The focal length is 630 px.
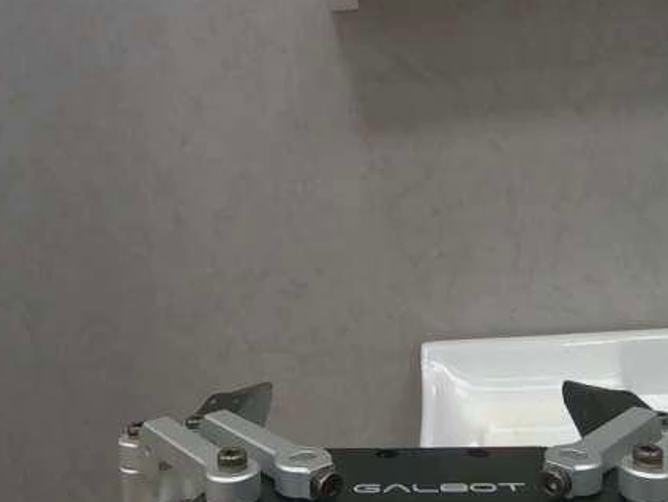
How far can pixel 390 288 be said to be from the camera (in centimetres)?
69.8

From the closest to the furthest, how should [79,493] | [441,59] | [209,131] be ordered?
[441,59] < [209,131] < [79,493]

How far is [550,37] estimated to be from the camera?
619 mm

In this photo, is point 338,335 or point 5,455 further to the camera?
point 5,455

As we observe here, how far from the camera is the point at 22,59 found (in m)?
0.70

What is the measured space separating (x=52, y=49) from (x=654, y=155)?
2.152 ft

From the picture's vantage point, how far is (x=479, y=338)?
0.69 metres

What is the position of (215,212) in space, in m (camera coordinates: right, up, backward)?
(-0.131, 0.043, -0.709)

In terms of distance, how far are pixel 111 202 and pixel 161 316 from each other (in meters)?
0.14

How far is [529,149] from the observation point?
0.65 m

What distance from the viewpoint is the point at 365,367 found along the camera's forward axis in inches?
28.39

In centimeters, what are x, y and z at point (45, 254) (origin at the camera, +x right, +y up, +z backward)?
(-33.3, -0.5, -74.7)

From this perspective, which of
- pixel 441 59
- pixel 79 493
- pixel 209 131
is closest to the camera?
pixel 441 59

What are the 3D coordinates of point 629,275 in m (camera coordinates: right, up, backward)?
(0.324, -0.027, -0.656)

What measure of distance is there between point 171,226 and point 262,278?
11.9 centimetres

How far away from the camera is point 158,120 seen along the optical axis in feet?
2.29

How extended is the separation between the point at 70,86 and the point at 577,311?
2.009 feet

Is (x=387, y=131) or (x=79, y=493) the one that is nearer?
(x=387, y=131)

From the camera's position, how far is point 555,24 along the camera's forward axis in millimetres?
616

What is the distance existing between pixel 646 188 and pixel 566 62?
0.16 m

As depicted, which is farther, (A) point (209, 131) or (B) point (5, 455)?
(B) point (5, 455)

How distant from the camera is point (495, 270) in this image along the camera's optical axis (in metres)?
0.68

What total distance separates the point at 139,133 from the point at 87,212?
111mm
